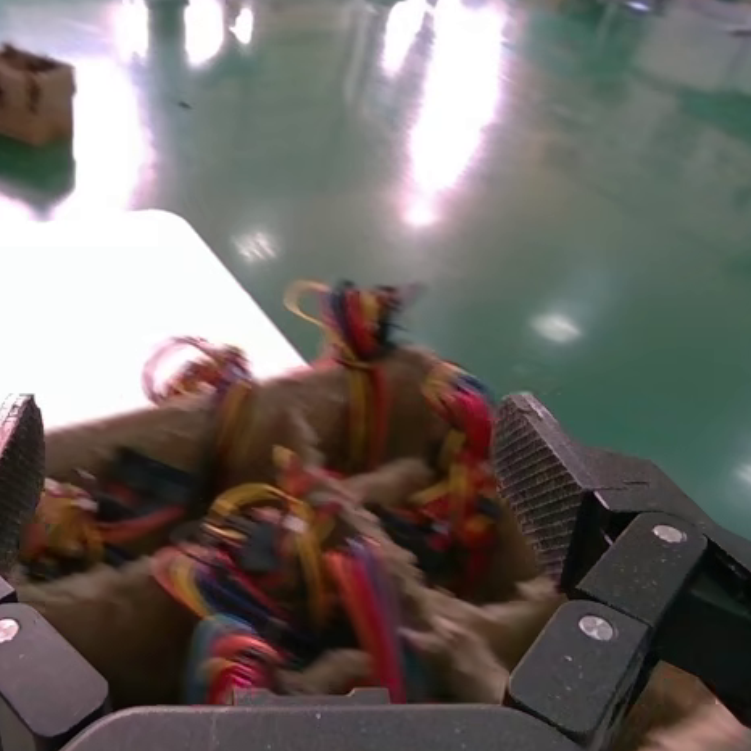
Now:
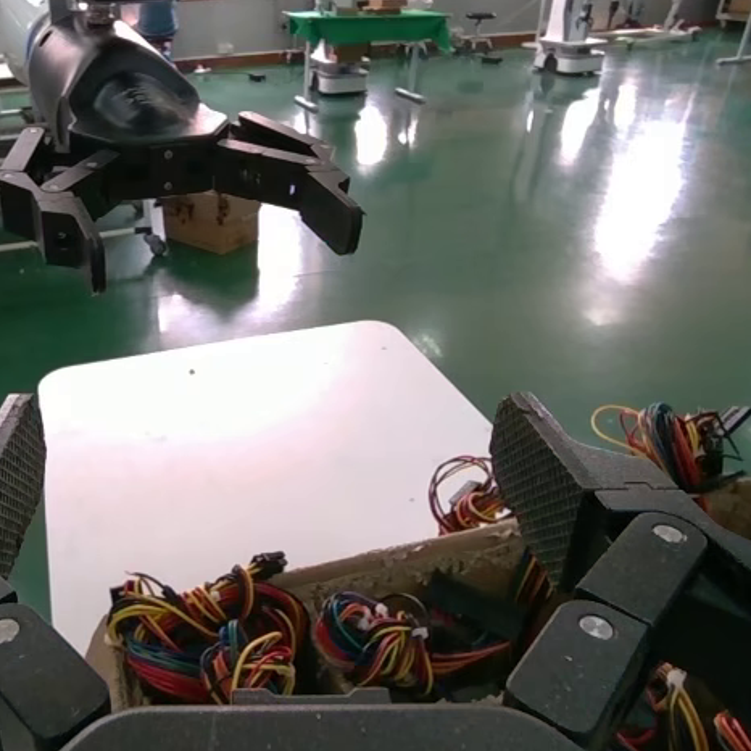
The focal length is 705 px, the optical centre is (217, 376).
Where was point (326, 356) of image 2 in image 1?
[108, 248]
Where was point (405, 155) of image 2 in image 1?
[236, 48]
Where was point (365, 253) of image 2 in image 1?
[187, 148]
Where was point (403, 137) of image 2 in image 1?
[235, 29]
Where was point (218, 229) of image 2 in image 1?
[29, 117]
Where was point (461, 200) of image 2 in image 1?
[286, 98]
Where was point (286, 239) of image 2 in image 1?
[107, 130]
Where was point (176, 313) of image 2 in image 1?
out of view
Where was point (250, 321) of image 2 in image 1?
[62, 214]
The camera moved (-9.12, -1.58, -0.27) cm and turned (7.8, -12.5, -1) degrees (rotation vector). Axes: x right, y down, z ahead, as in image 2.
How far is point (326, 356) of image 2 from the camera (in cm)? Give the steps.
In image 1: (108, 248)
Lens distortion: small
Without the rotation = (108, 248) rotated by (-7.8, 12.5, 1) degrees = (265, 346)
Parallax in x = 265 - 326 = -61 px
Pixels from centre = 265 - 217 = 48 px
Depth = (focal length * move right - pixels from centre * move ahead) / parallax = (705 * (-9.12) - 48 * (-0.27)) / (-61) = (-6429.6 - (-12.96)) / (-61) = -6416.64 / (-61) = 105.2 cm
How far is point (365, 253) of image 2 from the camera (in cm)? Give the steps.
In image 1: (187, 148)
Lens distortion: small
Without the rotation = (187, 148) rotated by (-7.8, 12.5, 1) degrees = (344, 249)
Parallax in x = 344 - 365 = -21 px
Pixels from centre = 344 - 217 = 127 px
Depth = (focal length * move right - pixels from centre * move ahead) / parallax = (705 * (-9.12) - 127 * (-0.27)) / (-21) = (-6429.6 - (-34.29)) / (-21) = -6395.31 / (-21) = 304.5 cm
